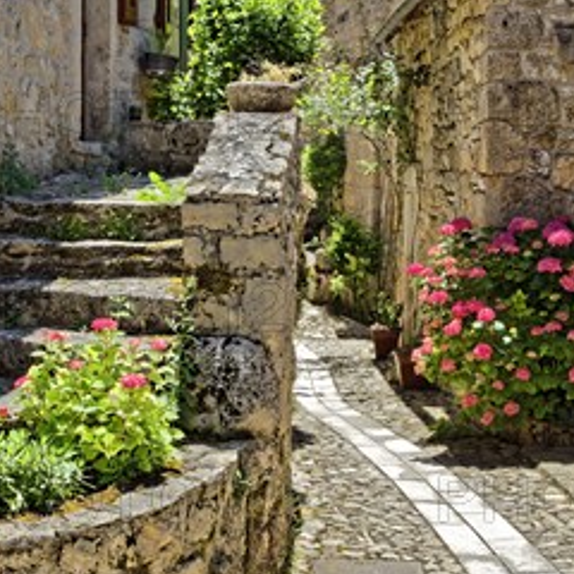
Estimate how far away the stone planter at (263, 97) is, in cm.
649.6
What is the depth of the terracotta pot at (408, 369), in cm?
1025.8
